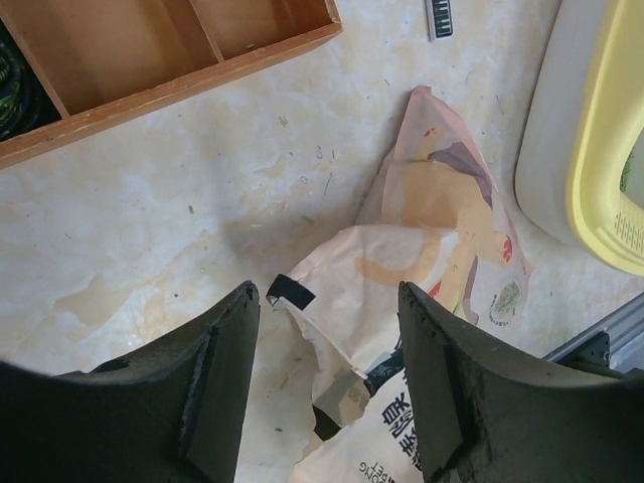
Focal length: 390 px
the spot at (x=217, y=127) rearward offset from the spot at (x=92, y=118) (millimeters) ... 79
distance from camera to the spot at (x=137, y=193) (millimeters) ... 249
the spot at (x=83, y=26) vs the spot at (x=264, y=409) closest ... spot at (x=83, y=26)
the spot at (x=92, y=118) distance from the spot at (x=83, y=26) (millimeters) ... 72
depth of the spot at (x=36, y=130) (millimeters) ... 180
